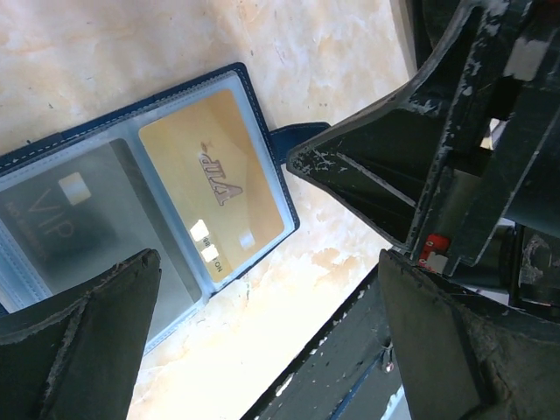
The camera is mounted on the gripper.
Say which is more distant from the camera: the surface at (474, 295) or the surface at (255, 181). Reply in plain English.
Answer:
I think the surface at (255, 181).
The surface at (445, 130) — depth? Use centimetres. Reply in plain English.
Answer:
12.9 centimeters from the camera.
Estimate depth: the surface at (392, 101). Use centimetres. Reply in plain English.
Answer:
Maybe 14.3 centimeters.
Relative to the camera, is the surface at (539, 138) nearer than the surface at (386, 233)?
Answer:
yes
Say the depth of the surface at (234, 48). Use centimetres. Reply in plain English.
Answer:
20.5 centimeters, roughly.
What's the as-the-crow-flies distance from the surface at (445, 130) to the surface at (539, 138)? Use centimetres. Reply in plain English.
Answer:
It comes to 3.0 centimeters.
